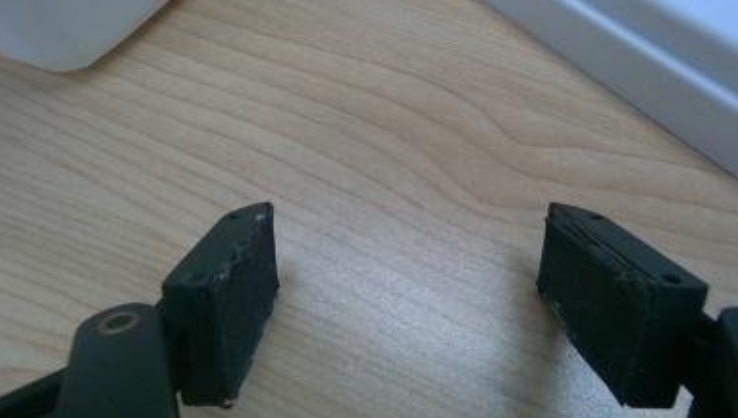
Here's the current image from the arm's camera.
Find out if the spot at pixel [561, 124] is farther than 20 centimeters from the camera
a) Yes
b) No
b
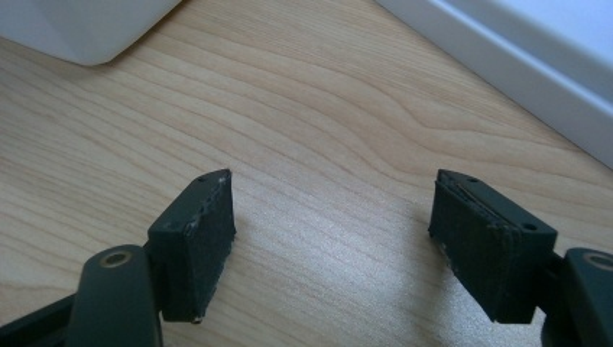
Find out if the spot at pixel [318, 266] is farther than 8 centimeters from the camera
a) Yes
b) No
a
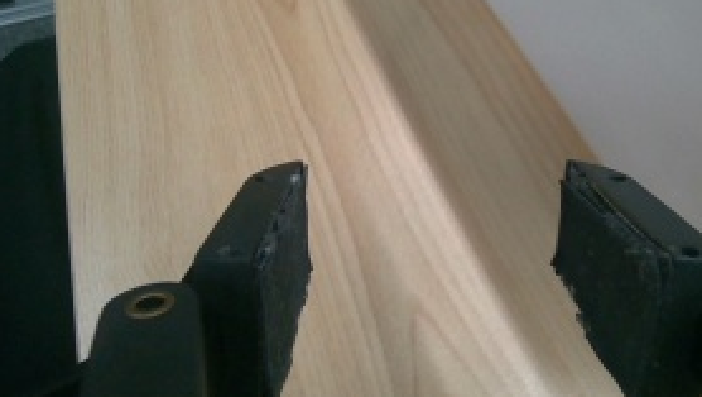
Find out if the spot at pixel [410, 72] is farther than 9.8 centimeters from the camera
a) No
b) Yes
b
